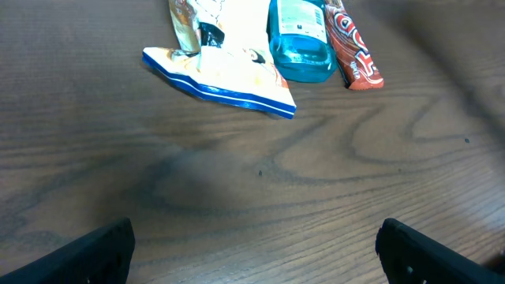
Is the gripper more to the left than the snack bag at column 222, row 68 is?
no
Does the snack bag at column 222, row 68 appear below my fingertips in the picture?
no
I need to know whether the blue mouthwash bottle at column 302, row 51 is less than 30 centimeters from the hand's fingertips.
yes
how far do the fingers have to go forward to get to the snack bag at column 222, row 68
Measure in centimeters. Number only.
15.6
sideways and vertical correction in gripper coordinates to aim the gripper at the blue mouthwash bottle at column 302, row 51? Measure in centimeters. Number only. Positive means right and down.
[5.1, -4.0]
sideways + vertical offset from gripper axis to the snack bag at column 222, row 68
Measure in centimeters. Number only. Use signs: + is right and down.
[-2.8, -3.3]
